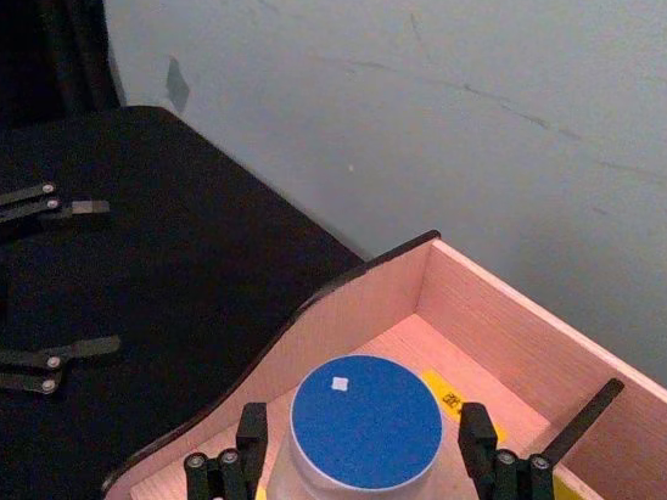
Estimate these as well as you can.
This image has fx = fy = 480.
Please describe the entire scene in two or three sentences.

A container with a round blue lid is positioned between two black gripper fingers, above or within an open light wooden box that has yellow labels inside. The box rests beside a black surface, over which another pair of dark gripper fingers extends from the left. A pale, scuffed wall fills the background.

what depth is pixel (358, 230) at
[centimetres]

45.8

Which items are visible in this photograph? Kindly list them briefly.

Blue-lidded container, wooden box, yellow labels, black gripper fingers, black surface, pale wall

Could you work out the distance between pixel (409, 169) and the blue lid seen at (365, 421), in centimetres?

26.1

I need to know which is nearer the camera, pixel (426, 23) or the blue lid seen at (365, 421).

blue lid seen at (365, 421)

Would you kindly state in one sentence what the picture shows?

The picture shows a blue-topped container between black gripper fingers at an open wooden box, with a black surface and a pale wall beyond.

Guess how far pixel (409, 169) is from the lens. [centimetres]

37.5

